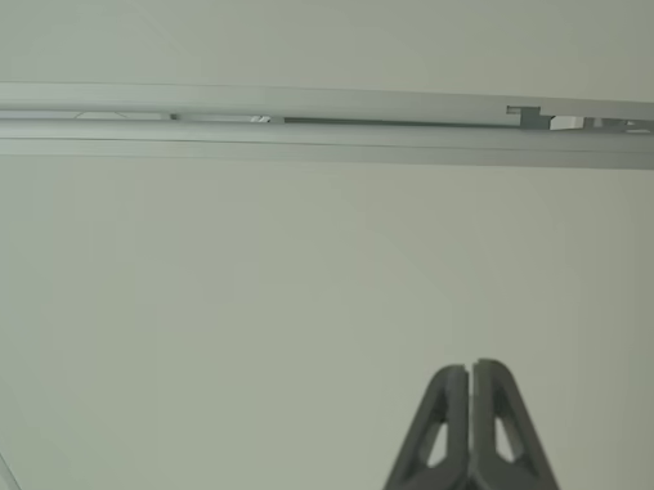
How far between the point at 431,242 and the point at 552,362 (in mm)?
227

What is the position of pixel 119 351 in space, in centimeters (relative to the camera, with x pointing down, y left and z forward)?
(14.6, 27.3, 91.1)

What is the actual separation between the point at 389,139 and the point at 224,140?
0.572 ft

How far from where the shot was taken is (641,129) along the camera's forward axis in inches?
24.27

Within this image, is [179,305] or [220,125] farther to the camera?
[179,305]

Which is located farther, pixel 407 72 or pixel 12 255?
pixel 12 255

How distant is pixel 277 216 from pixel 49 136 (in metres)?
0.25

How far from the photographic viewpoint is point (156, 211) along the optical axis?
79.0 centimetres

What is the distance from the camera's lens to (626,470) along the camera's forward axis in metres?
0.82

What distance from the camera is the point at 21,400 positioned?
1.00 m

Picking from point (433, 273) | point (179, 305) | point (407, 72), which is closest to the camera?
point (407, 72)

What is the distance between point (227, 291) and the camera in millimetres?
821

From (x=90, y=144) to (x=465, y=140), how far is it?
1.320 feet

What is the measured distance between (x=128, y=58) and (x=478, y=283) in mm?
435

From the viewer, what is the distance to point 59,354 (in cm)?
93.8

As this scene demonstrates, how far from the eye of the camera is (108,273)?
84.9 centimetres

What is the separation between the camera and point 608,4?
57.1cm

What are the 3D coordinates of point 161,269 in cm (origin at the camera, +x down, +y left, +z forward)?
(3.3, 19.5, 82.7)

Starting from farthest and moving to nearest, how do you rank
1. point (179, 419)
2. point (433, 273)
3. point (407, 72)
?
point (179, 419)
point (433, 273)
point (407, 72)

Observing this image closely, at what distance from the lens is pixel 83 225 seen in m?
0.82

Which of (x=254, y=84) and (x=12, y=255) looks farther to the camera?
(x=12, y=255)

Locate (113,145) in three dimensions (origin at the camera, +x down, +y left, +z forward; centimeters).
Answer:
(-10.2, 22.2, 75.7)

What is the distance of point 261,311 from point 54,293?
0.26 metres
